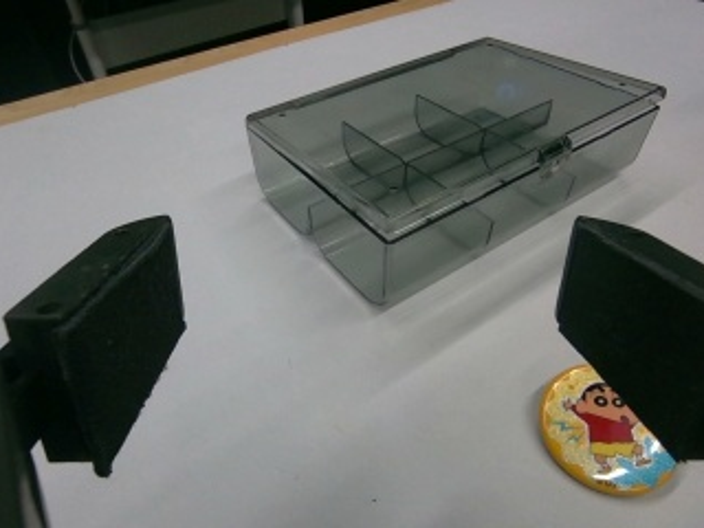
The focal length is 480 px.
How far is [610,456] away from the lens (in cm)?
15.8

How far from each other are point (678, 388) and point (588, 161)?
0.659 feet

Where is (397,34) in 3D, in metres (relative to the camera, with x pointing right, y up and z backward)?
(0.045, 0.234, -0.486)

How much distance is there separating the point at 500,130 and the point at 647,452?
189 mm

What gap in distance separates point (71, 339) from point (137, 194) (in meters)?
0.246

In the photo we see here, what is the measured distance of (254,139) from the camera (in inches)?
9.92

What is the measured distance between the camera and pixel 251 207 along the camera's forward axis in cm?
27.4

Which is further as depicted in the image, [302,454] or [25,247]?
[25,247]

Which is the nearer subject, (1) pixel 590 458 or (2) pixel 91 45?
(1) pixel 590 458

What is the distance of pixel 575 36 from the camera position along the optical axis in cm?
46.8

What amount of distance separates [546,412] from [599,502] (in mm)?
31

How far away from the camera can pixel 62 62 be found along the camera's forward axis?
1509mm

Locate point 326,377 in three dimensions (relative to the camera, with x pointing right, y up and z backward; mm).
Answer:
(-10, -45, -191)

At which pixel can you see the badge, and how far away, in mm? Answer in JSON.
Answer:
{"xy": [610, 432], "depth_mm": 162}

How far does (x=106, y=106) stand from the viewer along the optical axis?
0.377m

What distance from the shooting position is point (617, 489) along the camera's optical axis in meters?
0.153

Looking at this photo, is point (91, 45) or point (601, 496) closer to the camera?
point (601, 496)

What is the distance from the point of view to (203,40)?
1.712 meters

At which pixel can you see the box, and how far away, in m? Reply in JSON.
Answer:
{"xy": [454, 166], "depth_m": 0.275}
